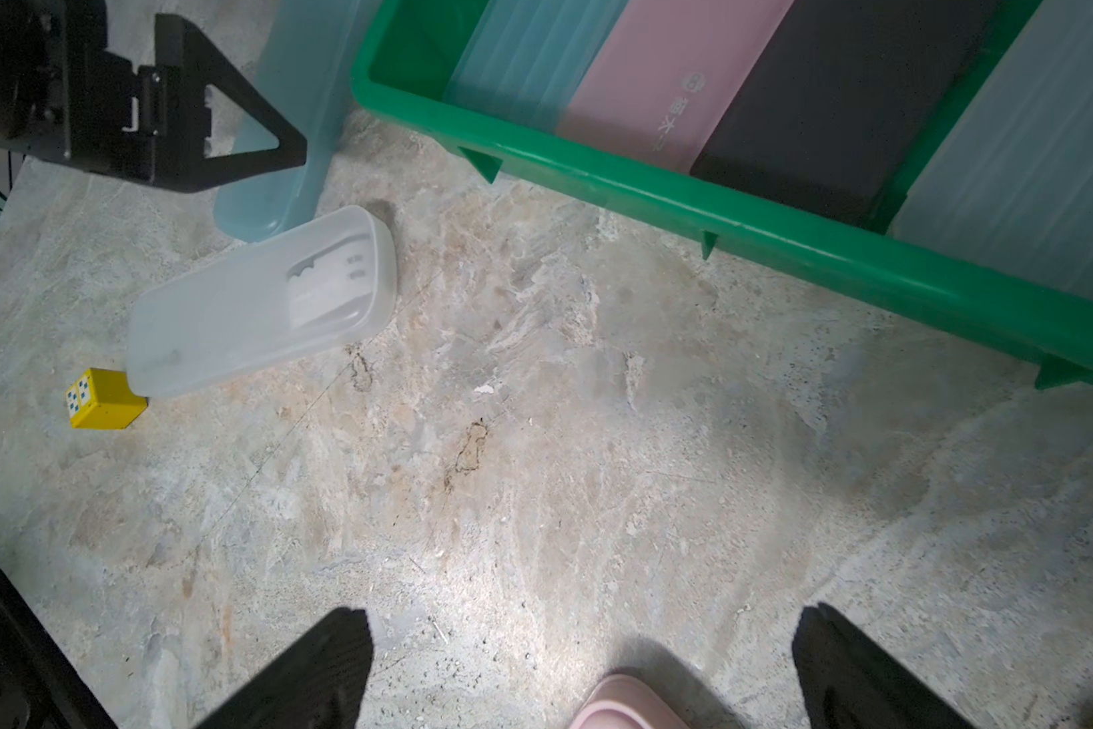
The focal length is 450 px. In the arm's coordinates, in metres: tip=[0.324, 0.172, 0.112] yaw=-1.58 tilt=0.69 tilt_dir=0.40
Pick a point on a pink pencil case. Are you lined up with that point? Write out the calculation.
Pink pencil case: pixel (690, 37)
Where the gripper would land if lowered vertically: (651, 539)
Offset right in the picture: about 0.025 m
Offset up in the picture: about 0.221 m
Picture right, in the arm's axes = (cos(yaw), sin(yaw)) = (cos(-1.58), sin(-1.58)) = (-0.009, -1.000)
Picture up, in the arm's axes = (-sin(yaw), cos(yaw)) = (1.000, -0.009)
Move = offset right * picture right + offset up * picture up = 0.025 * (-0.009, -1.000) + 0.221 * (1.000, -0.009) = (0.221, -0.027) m
Goal = tip + move = (0.324, 0.172) + (0.221, -0.027) = (0.545, 0.145) m
Distance to move = sqrt(0.221^2 + (-0.027)^2) = 0.223 m
Lined up (within 0.02 m)? 0.223 >= 0.02, so no
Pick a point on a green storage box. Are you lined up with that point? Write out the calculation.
Green storage box: pixel (983, 298)
Where the gripper would land if lowered vertically: (651, 539)
Offset right in the picture: about 0.102 m
Offset up in the picture: about 0.075 m
Picture right, in the arm's axes = (cos(yaw), sin(yaw)) = (cos(-1.58), sin(-1.58)) = (-0.009, -1.000)
Picture up, in the arm's axes = (-sin(yaw), cos(yaw)) = (1.000, -0.009)
Move = offset right * picture right + offset up * picture up = 0.102 * (-0.009, -1.000) + 0.075 * (1.000, -0.009) = (0.074, -0.103) m
Goal = tip + move = (0.324, 0.172) + (0.074, -0.103) = (0.398, 0.069) m
Distance to move = sqrt(0.074^2 + (-0.103)^2) = 0.127 m
Lined up (within 0.02 m)? 0.127 >= 0.02, so no
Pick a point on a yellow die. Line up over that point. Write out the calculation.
Yellow die: pixel (103, 404)
Where the gripper would land if lowered vertically: (651, 539)
Offset right in the picture: about -0.370 m
Offset up in the picture: about 0.064 m
Picture right, in the arm's axes = (cos(yaw), sin(yaw)) = (cos(-1.58), sin(-1.58)) = (-0.009, -1.000)
Picture up, in the arm's axes = (-sin(yaw), cos(yaw)) = (1.000, -0.009)
Move = offset right * picture right + offset up * picture up = -0.370 * (-0.009, -1.000) + 0.064 * (1.000, -0.009) = (0.067, 0.369) m
Goal = tip + move = (0.324, 0.172) + (0.067, 0.369) = (0.391, 0.541) m
Distance to move = sqrt(0.067^2 + 0.369^2) = 0.375 m
Lined up before the move (within 0.02 m)? 0.375 >= 0.02, so no
